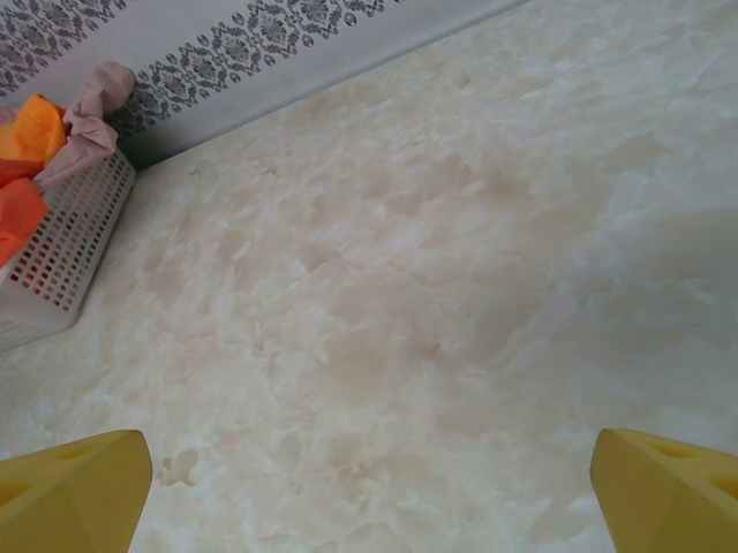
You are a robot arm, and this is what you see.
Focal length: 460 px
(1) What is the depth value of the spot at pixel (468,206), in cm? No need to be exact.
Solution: About 33 cm
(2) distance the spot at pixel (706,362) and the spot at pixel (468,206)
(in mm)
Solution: About 175 mm
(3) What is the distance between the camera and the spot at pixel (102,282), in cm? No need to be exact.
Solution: About 58 cm
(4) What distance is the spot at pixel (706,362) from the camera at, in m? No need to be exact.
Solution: About 0.21 m
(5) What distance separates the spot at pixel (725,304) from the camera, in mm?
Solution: About 218 mm
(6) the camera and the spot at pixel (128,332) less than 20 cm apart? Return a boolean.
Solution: False
